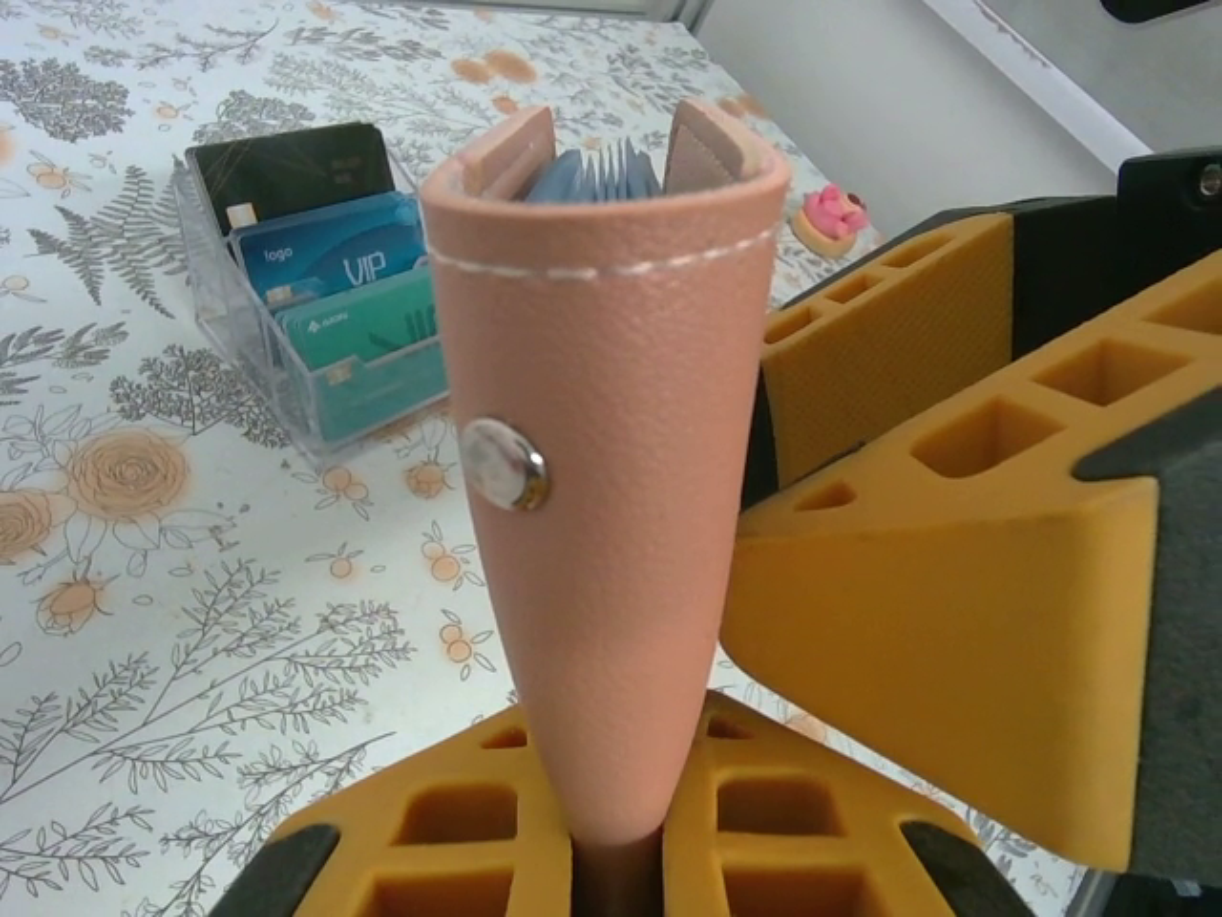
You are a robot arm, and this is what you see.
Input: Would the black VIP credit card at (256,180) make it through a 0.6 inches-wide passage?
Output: no
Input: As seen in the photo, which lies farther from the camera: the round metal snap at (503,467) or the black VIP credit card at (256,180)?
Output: the black VIP credit card
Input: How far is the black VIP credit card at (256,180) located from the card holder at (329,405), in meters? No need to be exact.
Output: approx. 0.10 meters
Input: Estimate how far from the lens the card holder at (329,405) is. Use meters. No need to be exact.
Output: approx. 0.32 meters
